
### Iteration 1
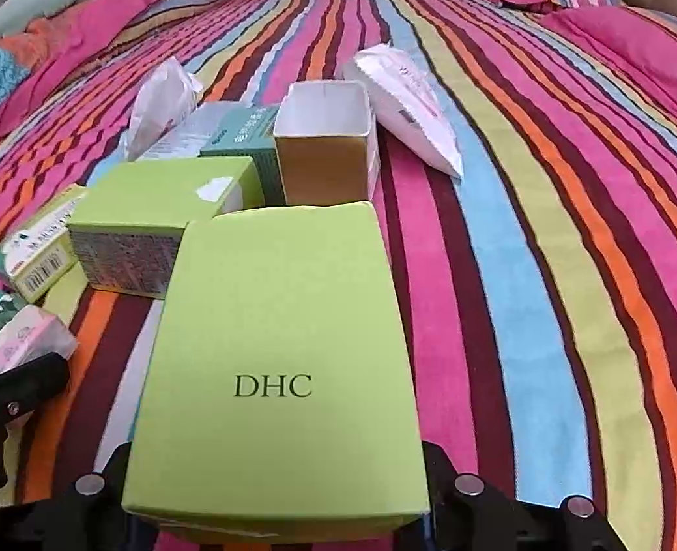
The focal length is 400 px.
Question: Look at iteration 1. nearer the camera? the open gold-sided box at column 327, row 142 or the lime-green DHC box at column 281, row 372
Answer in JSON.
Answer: {"value": "lime-green DHC box"}

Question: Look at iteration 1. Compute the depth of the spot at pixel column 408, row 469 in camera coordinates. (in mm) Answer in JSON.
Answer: {"value_mm": 69}


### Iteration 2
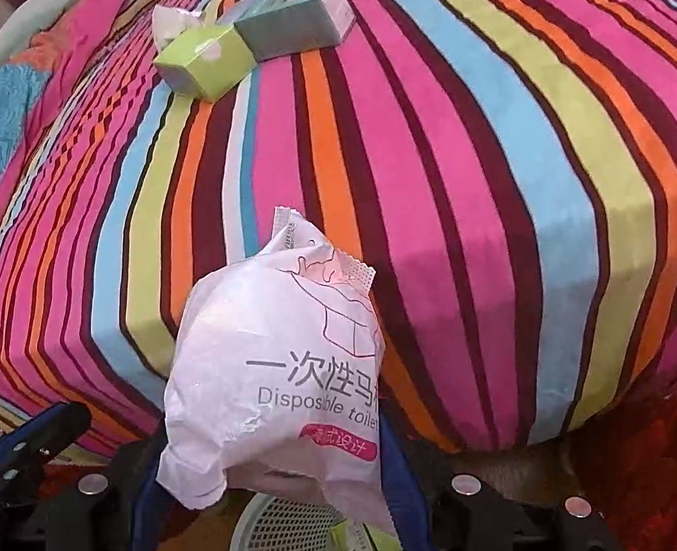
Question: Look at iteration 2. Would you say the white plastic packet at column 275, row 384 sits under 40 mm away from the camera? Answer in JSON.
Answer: {"value": false}

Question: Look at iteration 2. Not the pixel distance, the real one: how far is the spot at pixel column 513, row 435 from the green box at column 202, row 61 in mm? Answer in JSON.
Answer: {"value_mm": 404}


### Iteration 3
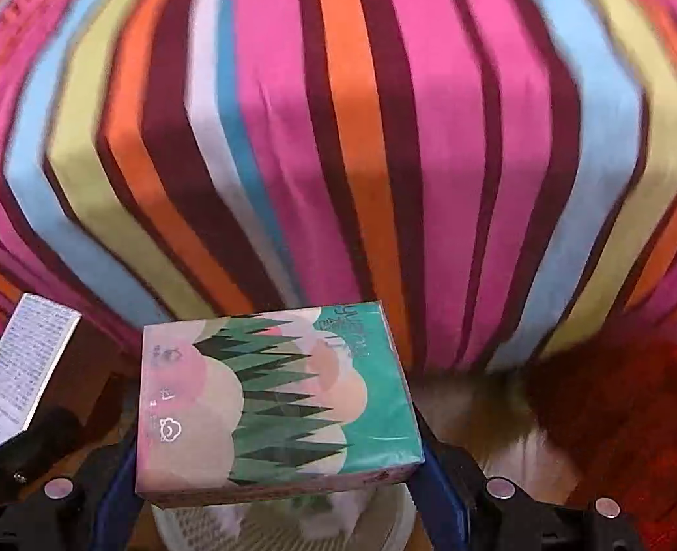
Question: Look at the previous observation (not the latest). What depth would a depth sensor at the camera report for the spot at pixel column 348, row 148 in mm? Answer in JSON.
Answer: {"value_mm": 209}

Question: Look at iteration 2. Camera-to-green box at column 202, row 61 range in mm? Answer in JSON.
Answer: {"value_mm": 277}

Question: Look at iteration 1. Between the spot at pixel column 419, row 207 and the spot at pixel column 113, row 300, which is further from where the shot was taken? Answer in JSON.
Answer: {"value": "spot at pixel column 419, row 207"}

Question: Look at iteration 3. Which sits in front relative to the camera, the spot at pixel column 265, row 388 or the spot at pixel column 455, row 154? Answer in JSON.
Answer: {"value": "spot at pixel column 265, row 388"}

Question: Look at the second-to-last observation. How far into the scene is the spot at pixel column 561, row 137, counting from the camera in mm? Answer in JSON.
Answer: {"value_mm": 169}

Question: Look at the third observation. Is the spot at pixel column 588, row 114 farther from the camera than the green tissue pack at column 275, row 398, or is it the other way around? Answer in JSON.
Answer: {"value": "spot at pixel column 588, row 114"}

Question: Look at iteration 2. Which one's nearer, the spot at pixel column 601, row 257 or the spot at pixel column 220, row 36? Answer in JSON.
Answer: {"value": "spot at pixel column 601, row 257"}

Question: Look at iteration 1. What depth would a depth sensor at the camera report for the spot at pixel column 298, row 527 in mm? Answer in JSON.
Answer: {"value_mm": 67}

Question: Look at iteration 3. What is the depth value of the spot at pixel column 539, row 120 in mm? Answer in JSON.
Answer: {"value_mm": 138}

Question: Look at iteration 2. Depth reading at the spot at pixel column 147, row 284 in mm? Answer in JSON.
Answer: {"value_mm": 226}

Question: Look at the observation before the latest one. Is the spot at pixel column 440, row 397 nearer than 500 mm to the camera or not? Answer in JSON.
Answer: {"value": true}

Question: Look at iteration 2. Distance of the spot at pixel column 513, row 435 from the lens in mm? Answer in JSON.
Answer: {"value_mm": 306}

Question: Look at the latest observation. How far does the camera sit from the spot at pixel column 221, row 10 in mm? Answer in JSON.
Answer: {"value_mm": 171}

